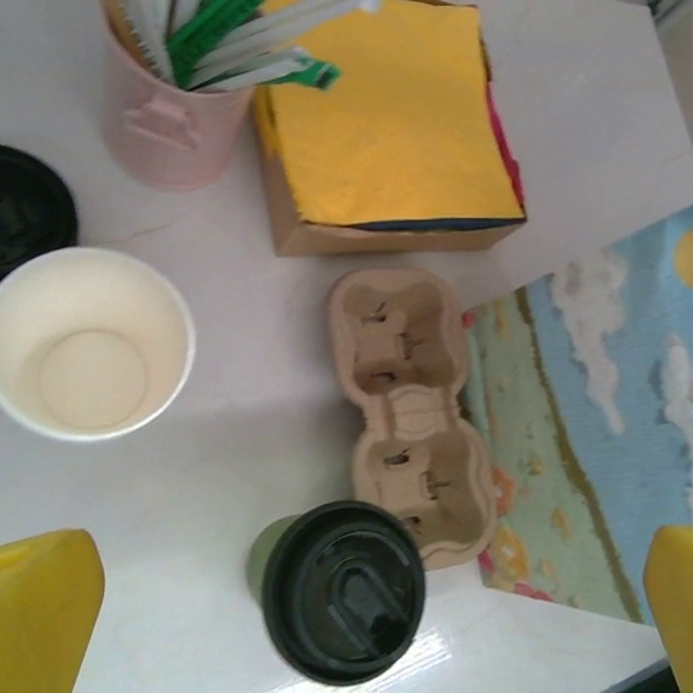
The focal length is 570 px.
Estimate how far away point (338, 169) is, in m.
0.416
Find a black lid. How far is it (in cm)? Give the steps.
Position in the image: (342, 591)
Endpoints: (266, 623), (421, 561)
Size in pixels = sqrt((421 - 266)^2 + (623 - 561)^2) = 167 px
Actual size: about 8.4 cm
Distance = focal length * actual size / size in pixels = 570 * 8.4 / 167 = 28.7 cm
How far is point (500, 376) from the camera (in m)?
0.395
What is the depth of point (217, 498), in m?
0.378
